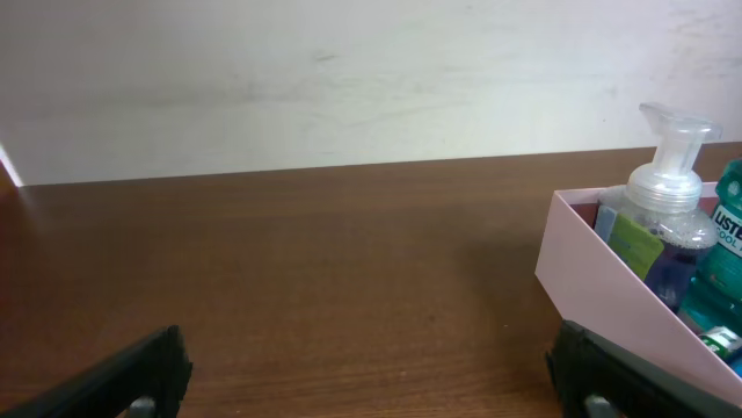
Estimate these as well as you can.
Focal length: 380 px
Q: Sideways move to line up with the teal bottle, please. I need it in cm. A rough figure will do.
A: right 27 centimeters
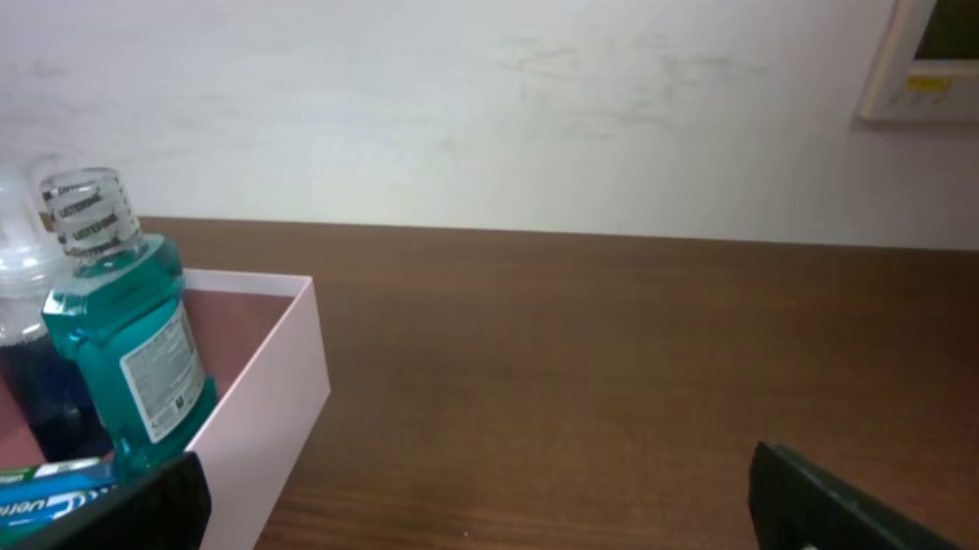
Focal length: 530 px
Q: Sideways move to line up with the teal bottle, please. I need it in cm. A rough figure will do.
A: left 16 centimeters
